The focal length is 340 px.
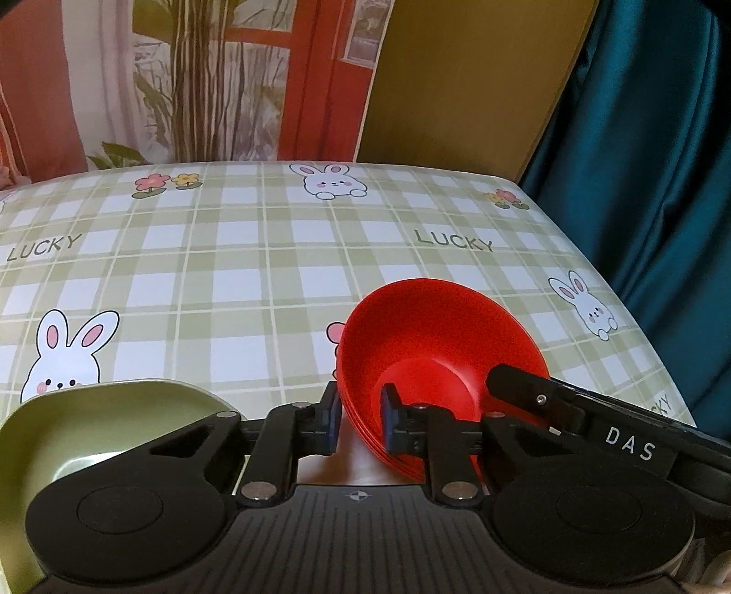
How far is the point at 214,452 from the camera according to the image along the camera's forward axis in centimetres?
7.0

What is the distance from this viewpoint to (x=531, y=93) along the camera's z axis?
384mm

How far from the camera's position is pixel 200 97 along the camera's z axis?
1.009 ft

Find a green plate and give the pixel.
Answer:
(92,425)

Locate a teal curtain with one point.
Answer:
(648, 136)

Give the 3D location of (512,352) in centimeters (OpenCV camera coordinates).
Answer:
(9.5, 3.2, 20.3)

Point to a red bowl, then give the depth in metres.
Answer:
(438, 338), 0.217 metres

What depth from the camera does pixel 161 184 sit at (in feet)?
0.95

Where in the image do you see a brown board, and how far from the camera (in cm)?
(457,82), 36.6 cm

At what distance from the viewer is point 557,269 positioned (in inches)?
13.71

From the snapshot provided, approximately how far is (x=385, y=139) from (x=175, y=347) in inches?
14.88

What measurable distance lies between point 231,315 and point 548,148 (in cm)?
52.6

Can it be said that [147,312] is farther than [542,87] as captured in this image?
No

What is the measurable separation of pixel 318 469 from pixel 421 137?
1.385ft

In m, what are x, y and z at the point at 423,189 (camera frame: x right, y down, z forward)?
(0.071, -0.131, 0.385)

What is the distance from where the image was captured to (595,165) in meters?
0.40

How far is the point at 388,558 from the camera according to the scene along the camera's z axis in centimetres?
4.2

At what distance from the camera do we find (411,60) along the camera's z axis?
1.131ft

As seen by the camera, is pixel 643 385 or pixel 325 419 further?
pixel 643 385

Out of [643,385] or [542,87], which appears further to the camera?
[542,87]

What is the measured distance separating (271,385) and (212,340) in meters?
0.05

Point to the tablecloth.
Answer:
(256, 283)
